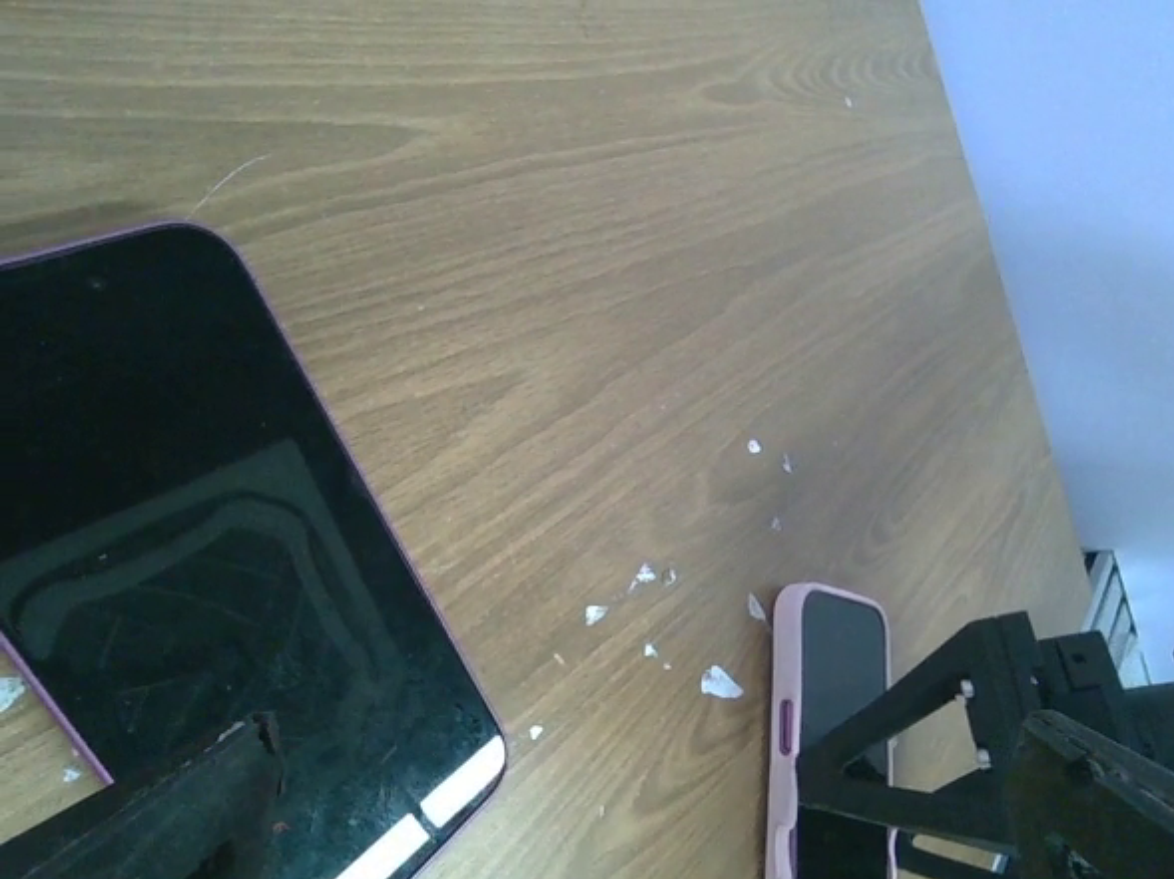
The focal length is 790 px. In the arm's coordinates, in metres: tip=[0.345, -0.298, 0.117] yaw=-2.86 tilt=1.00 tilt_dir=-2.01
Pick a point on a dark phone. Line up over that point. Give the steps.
Dark phone: at (182, 541)
Where the gripper would land: (307, 732)
Offset right in the image ≈ -0.028 m
Offset up in the image ≈ 0.037 m
Image right, in the arm's axes = (cos(yaw), sin(yaw)) = (cos(-2.86), sin(-2.86)) = (-0.961, -0.278)
Image up, in the arm's axes = (-sin(yaw), cos(yaw)) = (0.278, -0.961)
Move = offset right × image right + offset up × image up = -0.028 × (-0.961, -0.278) + 0.037 × (0.278, -0.961) = (0.037, -0.028) m
Target = tip + move = (0.345, -0.298) + (0.037, -0.028) = (0.382, -0.326) m
Length of the move = √(0.037² + (-0.028)²) = 0.046 m
Lined up before the move (within 0.02 m)? 0.046 ≥ 0.02, so no
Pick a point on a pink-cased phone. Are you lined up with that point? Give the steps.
Pink-cased phone: at (822, 680)
Where the gripper would land: (307, 732)
Offset right in the image ≈ 0.190 m
Offset up in the image ≈ 0.009 m
Image right, in the arm's axes = (cos(yaw), sin(yaw)) = (cos(-2.86), sin(-2.86)) = (-0.961, -0.278)
Image up, in the arm's axes = (-sin(yaw), cos(yaw)) = (0.278, -0.961)
Move = offset right × image right + offset up × image up = 0.190 × (-0.961, -0.278) + 0.009 × (0.278, -0.961) = (-0.180, -0.061) m
Target = tip + move = (0.345, -0.298) + (-0.180, -0.061) = (0.165, -0.359) m
Length of the move = √((-0.180)² + (-0.061)²) = 0.190 m
Lined up (within 0.02 m)? 0.190 ≥ 0.02, so no
